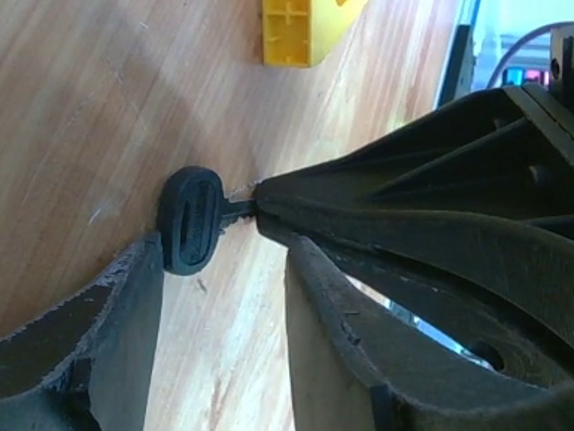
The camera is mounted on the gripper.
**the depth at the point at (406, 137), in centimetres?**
Maybe 19.5cm.

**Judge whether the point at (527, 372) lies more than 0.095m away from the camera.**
Yes.

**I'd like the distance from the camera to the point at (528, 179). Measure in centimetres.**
The depth is 17.1cm.

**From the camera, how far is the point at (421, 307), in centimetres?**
That's 17.1cm.

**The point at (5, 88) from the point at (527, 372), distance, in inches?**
roughly 4.9in

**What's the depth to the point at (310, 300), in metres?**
Maybe 0.105m.

